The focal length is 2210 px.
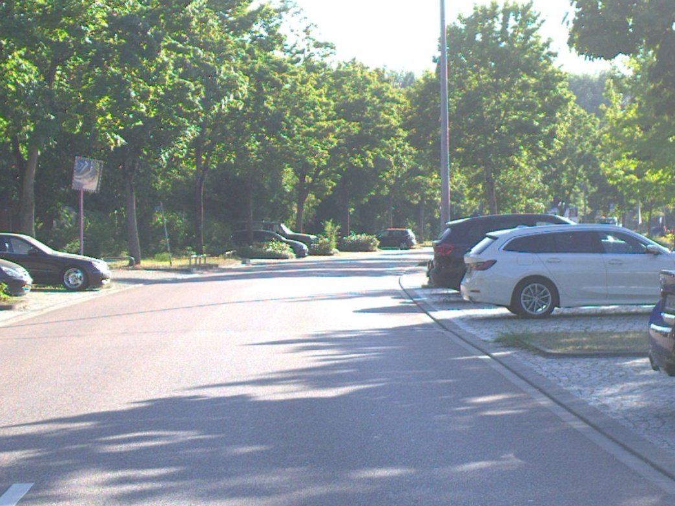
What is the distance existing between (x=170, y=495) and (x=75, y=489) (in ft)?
2.09

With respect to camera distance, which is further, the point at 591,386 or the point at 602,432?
the point at 591,386

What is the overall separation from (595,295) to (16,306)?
1444cm

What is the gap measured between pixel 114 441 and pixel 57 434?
0.83 m

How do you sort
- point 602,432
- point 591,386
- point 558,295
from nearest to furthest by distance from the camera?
point 602,432 → point 591,386 → point 558,295

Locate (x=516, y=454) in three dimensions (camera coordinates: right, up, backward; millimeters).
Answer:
(1201, -1345, -14838)

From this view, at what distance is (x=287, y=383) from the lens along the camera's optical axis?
21306mm

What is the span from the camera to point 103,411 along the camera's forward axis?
718 inches

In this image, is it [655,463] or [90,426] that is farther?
[90,426]

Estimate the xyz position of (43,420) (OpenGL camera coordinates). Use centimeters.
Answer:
(-234, -132, -1763)

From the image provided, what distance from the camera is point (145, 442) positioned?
51.1 ft

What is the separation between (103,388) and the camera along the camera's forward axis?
2095 centimetres

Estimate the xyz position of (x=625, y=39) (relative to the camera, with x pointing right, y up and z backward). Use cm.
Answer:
(339, 250, -2602)

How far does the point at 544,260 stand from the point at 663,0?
9.63 meters

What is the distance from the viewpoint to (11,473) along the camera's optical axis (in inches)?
539

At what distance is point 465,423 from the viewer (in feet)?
56.0

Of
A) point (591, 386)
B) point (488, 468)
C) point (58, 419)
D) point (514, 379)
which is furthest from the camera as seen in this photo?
point (514, 379)

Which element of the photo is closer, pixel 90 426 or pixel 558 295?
pixel 90 426

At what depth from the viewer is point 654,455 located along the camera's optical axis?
14.7 meters

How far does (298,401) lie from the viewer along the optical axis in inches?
749

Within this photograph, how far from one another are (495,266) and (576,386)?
14261 millimetres

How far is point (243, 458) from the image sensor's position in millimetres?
14583

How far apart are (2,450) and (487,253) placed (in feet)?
67.3
